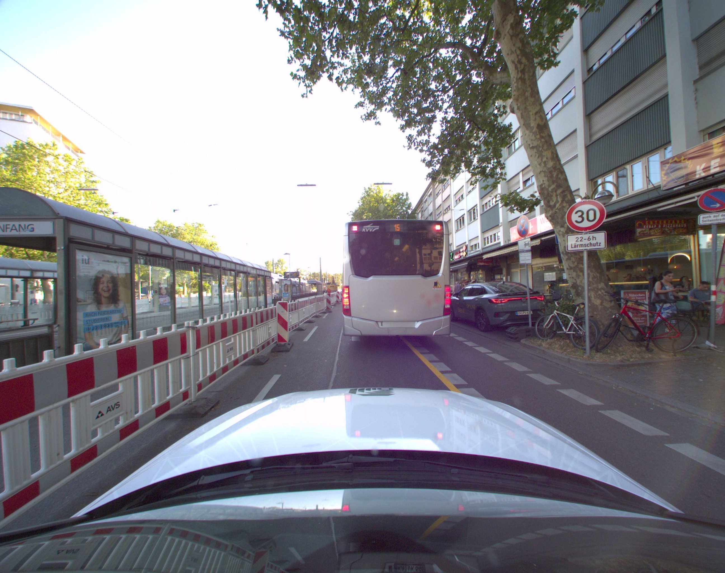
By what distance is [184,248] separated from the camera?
7.86 meters

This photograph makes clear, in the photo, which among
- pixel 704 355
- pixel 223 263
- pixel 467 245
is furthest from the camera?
pixel 467 245

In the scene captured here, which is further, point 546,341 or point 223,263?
point 223,263

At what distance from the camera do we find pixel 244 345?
16.9 feet

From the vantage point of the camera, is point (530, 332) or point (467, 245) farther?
point (467, 245)

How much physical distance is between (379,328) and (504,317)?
4.27 meters

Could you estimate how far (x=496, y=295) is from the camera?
8266 mm

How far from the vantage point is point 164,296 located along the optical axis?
2978mm

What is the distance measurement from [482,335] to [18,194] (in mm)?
10509

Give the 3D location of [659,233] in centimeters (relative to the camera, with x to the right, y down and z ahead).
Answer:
(890, -156, 827)

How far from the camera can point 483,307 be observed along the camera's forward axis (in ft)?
28.6

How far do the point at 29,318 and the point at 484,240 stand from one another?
2788 cm

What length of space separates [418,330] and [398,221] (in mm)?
2495

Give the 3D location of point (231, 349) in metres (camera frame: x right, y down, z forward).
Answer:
(-2.28, 1.07, 4.54)

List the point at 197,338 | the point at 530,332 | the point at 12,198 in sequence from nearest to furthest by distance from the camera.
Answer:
the point at 197,338 < the point at 12,198 < the point at 530,332

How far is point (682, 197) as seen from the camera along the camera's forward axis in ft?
22.0

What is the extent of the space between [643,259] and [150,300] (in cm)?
2256

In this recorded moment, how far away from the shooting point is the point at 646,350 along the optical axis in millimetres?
5177

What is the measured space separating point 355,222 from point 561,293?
206 inches

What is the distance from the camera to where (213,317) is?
4038 mm

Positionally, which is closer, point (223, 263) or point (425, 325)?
point (425, 325)

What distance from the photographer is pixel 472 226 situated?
988 inches

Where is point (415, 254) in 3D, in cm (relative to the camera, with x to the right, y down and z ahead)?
(108, -68, 616)
